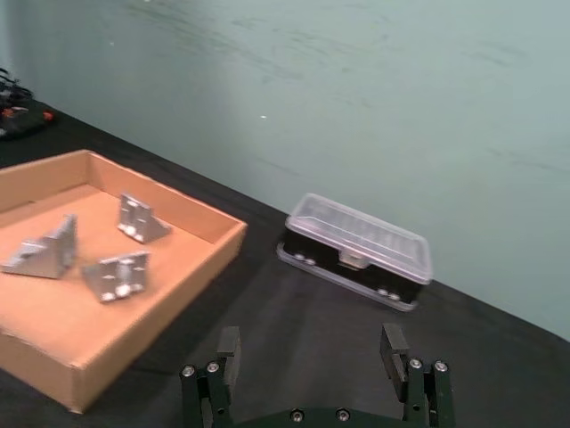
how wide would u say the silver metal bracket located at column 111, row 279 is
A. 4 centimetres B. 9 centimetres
A.
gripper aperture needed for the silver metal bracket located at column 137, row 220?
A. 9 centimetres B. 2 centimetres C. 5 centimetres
C.
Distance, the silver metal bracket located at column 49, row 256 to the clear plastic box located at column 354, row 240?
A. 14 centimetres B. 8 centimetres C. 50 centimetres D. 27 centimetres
D.
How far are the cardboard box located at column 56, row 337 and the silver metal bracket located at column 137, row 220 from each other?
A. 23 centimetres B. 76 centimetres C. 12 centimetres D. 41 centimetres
C.
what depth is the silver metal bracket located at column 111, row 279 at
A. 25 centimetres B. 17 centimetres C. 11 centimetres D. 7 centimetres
A.
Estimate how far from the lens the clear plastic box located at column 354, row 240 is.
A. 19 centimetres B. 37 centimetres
B.
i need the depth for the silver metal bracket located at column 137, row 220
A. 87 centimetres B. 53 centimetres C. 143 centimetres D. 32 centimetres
D.
